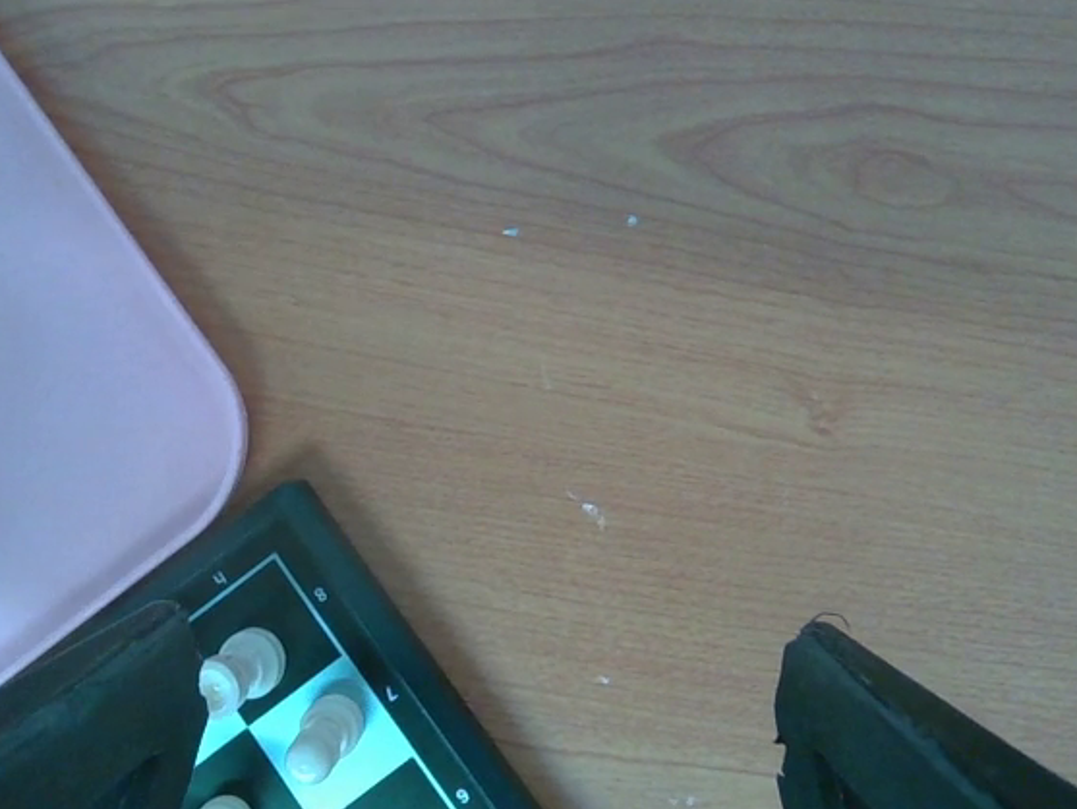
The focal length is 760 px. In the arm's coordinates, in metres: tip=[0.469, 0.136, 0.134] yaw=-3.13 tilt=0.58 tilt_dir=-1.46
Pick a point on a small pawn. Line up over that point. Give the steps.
Small pawn: at (333, 724)
Spot straight below the gripper: (525, 561)
Gap right in the picture ~ -0.046 m
Gap up in the picture ~ -0.038 m
Picture right, in the arm's axes = (cos(yaw), sin(yaw)) = (cos(-3.13), sin(-3.13)) = (-1.000, -0.012)
Picture up, in the arm's axes = (-sin(yaw), cos(yaw)) = (0.012, -1.000)
Move = gap right * picture right + gap up * picture up = -0.046 * (-1.000, -0.012) + (-0.038) * (0.012, -1.000) = (0.046, 0.039) m
Target = tip + move = (0.469, 0.136) + (0.046, 0.039) = (0.515, 0.175) m
Length of the move = sqrt(0.046**2 + 0.039**2) = 0.060 m
Lined up before moving (within 0.02 m)? 0.060 >= 0.02, so no
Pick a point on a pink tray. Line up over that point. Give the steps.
Pink tray: at (57, 419)
Spot straight below the gripper: (525, 561)
Gap right in the picture ~ -0.141 m
Gap up in the picture ~ 0.040 m
Picture right, in the arm's axes = (cos(yaw), sin(yaw)) = (cos(-3.13), sin(-3.13)) = (-1.000, -0.012)
Picture up, in the arm's axes = (-sin(yaw), cos(yaw)) = (0.012, -1.000)
Move = gap right * picture right + gap up * picture up = -0.141 * (-1.000, -0.012) + 0.040 * (0.012, -1.000) = (0.141, -0.038) m
Target = tip + move = (0.469, 0.136) + (0.141, -0.038) = (0.610, 0.098) m
Length of the move = sqrt(0.141**2 + (-0.038)**2) = 0.146 m
Lined up before moving (within 0.02 m)? 0.146 >= 0.02, so no
